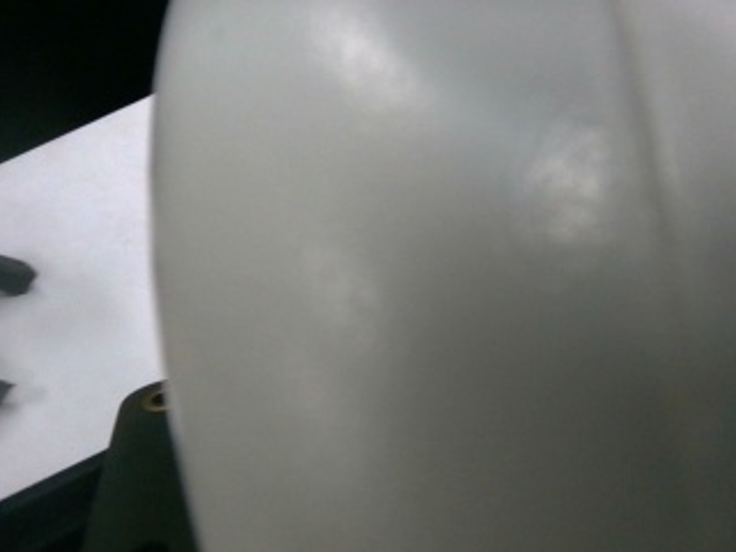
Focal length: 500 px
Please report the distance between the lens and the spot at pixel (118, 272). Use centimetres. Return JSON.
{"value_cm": 34.9}
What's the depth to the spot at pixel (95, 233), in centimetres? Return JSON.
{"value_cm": 37.3}
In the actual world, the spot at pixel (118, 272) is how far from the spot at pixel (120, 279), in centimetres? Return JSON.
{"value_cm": 0.7}
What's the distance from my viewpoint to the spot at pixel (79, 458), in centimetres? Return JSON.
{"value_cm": 27.1}
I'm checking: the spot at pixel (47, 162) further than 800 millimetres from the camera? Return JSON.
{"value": false}
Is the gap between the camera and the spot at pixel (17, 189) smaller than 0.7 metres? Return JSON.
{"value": true}
